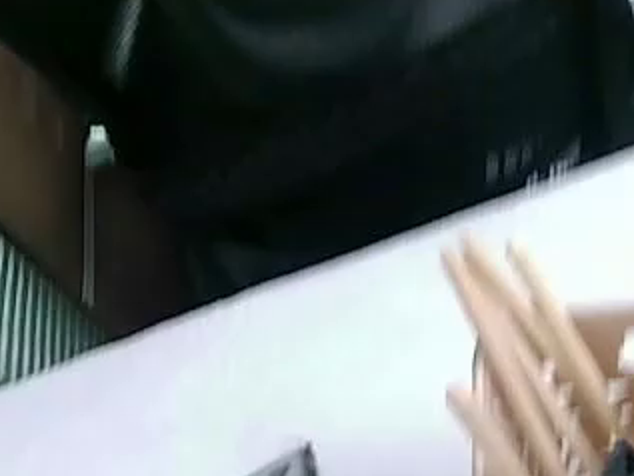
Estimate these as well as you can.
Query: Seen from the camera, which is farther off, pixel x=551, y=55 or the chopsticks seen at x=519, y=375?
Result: Pixel x=551, y=55 is farther.
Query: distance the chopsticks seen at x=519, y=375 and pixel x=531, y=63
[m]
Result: Estimated: 0.575 m.
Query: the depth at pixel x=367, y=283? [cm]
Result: I'd say 48.0 cm.
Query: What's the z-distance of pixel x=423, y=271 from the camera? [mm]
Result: Roughly 471 mm.
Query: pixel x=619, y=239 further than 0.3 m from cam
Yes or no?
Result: yes
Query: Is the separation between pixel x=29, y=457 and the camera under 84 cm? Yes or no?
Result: yes
